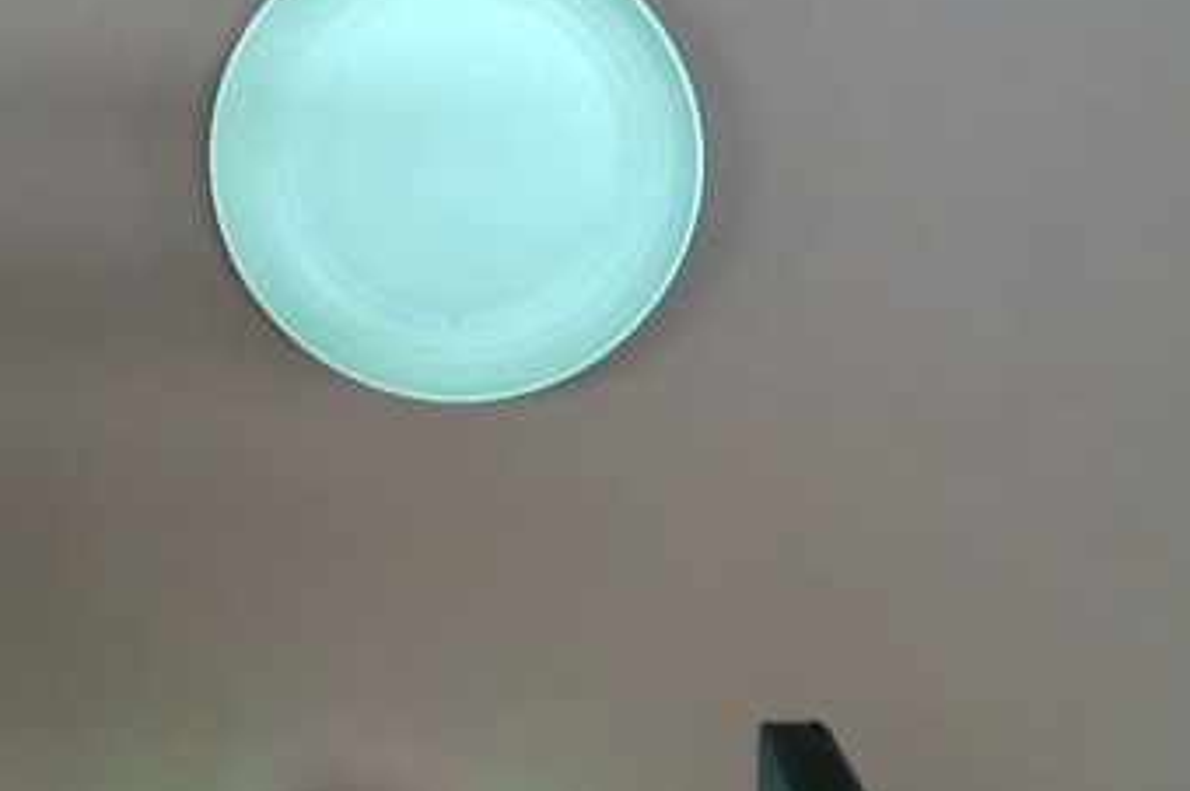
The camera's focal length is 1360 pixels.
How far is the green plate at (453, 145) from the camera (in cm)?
62.2
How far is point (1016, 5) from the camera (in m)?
0.60
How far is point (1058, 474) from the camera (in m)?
0.66
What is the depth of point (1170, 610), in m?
0.68
